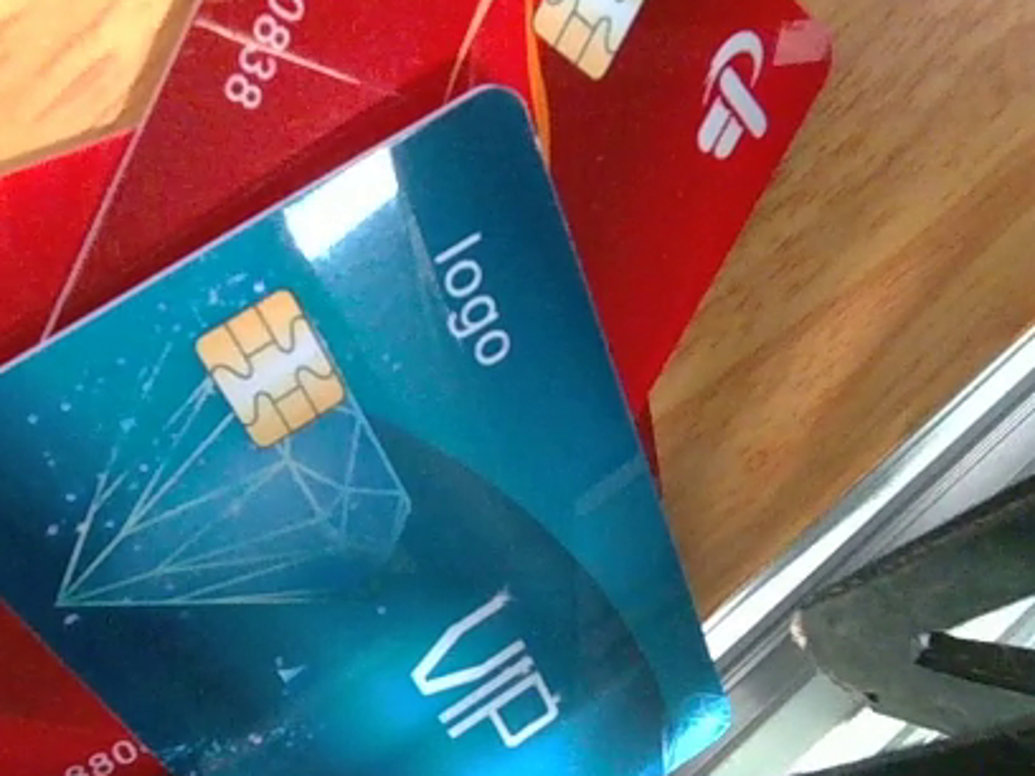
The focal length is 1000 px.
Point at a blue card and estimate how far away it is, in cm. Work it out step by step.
Location: (320, 500)
Edge pixels: (119, 712), (625, 412)
Size in pixels = sqrt((625 - 119)^2 + (712 - 412)^2) = 588 px
Real size ≈ 5.4 cm
Depth = focal length * real size / size in pixels = 1000 * 5.4 / 588 = 9.2 cm
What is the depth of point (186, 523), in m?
0.08
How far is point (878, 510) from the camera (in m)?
0.15
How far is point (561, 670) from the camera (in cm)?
10.6
